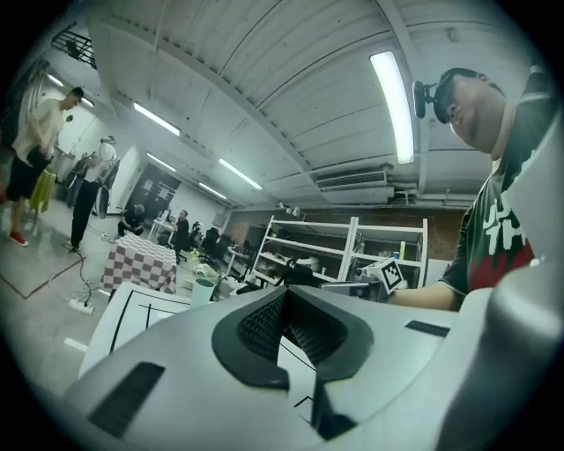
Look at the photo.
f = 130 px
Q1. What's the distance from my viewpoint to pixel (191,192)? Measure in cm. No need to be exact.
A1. about 492 centimeters

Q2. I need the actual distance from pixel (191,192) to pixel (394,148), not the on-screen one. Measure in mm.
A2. about 6547 millimeters

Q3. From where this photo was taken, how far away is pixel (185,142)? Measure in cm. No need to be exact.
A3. about 254 centimeters

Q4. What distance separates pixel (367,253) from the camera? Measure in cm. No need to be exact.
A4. about 216 centimeters

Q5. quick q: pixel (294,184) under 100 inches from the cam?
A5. no

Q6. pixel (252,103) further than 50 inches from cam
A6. yes

